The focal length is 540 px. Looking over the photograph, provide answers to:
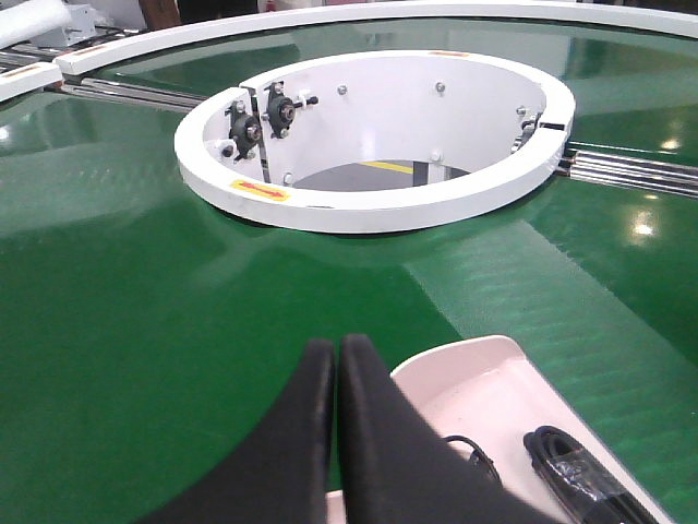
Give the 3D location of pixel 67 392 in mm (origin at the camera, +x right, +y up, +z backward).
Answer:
(-219, -126, -441)

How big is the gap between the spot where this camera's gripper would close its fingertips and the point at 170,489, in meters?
0.303

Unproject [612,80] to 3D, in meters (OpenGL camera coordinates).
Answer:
(0.501, 0.285, -0.982)

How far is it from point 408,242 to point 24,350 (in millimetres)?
383

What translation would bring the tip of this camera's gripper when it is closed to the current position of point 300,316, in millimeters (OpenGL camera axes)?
(-33, -43, -380)

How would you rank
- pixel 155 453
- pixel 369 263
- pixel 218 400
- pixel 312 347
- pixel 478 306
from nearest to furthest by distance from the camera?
pixel 312 347
pixel 155 453
pixel 218 400
pixel 478 306
pixel 369 263

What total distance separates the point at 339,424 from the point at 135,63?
4.506ft

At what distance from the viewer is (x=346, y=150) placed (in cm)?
115.0

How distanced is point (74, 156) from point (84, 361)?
1.588ft

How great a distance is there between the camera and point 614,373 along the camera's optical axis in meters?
0.420

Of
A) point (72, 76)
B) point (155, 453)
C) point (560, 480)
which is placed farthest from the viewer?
point (72, 76)

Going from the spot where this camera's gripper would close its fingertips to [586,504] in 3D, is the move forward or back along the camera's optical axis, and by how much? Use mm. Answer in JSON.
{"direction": "forward", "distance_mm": 193}

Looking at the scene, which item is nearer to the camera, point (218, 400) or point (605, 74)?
point (218, 400)

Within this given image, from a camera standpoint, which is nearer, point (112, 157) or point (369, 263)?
point (369, 263)

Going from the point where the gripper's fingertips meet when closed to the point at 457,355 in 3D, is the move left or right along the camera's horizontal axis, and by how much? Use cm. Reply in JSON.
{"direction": "right", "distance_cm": 9.1}

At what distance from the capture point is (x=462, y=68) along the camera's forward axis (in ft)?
3.362

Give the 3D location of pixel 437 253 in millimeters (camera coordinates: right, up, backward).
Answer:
(107, -17, -565)

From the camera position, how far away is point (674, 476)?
13.73 inches

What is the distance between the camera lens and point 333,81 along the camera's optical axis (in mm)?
1083

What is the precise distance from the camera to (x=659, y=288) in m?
0.498

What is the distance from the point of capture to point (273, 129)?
1.033 m

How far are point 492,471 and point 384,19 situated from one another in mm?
1420

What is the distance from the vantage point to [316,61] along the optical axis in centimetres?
107.9

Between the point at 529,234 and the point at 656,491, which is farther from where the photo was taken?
the point at 529,234

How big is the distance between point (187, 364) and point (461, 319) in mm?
243

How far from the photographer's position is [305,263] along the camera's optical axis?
1.861ft

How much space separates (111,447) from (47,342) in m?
0.151
